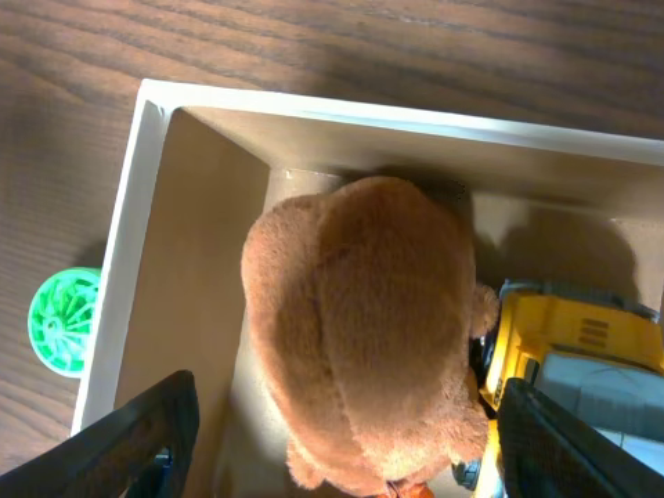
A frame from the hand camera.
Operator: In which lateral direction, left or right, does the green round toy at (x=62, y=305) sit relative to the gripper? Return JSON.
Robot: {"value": "left"}
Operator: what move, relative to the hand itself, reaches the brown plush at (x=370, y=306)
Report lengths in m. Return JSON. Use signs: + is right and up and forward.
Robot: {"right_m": 0.007, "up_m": 0.005, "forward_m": 0.034}
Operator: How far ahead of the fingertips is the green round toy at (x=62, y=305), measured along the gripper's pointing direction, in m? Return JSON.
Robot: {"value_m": 0.105}
